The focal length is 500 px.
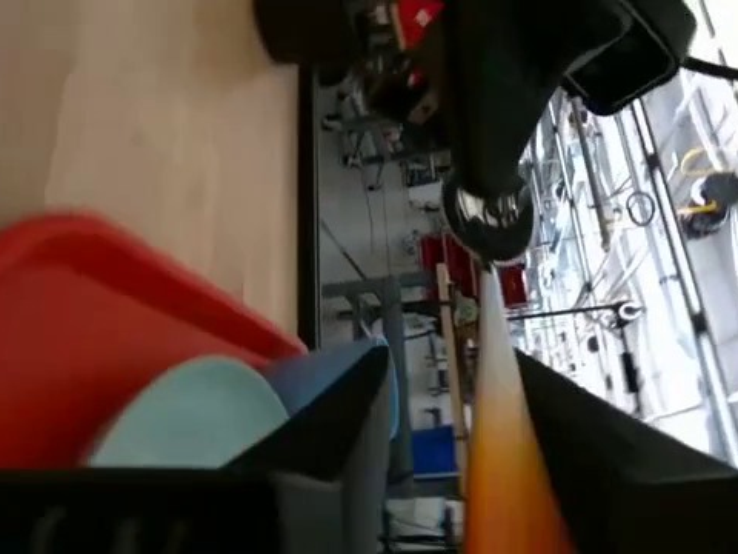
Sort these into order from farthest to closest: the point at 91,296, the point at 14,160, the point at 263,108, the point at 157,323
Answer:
the point at 263,108 > the point at 157,323 > the point at 91,296 > the point at 14,160

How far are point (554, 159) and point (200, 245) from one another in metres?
4.855

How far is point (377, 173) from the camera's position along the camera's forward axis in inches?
180.34

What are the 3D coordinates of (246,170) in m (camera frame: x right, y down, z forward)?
(-0.106, -0.093, 0.436)

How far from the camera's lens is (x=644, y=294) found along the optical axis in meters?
3.976

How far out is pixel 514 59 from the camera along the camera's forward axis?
0.555ft

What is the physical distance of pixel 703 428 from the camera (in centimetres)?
350.3

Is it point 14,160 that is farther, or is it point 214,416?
point 214,416

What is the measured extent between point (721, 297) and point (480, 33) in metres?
4.234

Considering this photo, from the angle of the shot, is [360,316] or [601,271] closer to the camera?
[360,316]

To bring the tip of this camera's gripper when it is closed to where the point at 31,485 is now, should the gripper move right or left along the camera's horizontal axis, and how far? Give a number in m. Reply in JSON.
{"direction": "left", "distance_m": 0.039}

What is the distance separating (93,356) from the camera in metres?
0.244

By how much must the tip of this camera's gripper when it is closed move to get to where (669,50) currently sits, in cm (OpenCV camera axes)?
(11.0, -11.4, 9.2)

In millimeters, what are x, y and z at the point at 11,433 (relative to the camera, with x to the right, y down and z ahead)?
(-140, 61, 199)

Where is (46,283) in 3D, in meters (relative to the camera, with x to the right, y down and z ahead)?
(-0.142, 0.003, 0.224)

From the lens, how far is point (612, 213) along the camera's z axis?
4285mm

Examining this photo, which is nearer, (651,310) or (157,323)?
(157,323)

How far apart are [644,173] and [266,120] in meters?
4.342

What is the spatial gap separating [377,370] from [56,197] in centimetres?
21.2

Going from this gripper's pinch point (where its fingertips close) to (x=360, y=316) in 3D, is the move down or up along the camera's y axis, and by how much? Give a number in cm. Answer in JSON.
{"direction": "down", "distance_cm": 22.4}

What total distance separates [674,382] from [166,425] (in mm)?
4316

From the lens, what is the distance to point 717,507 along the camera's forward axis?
4.0cm

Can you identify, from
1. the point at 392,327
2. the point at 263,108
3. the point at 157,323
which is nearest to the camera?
the point at 157,323

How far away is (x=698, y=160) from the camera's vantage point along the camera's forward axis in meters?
3.673

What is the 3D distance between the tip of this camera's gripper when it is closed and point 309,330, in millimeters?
407

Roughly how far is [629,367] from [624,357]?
81 mm

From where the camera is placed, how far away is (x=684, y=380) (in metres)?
3.690
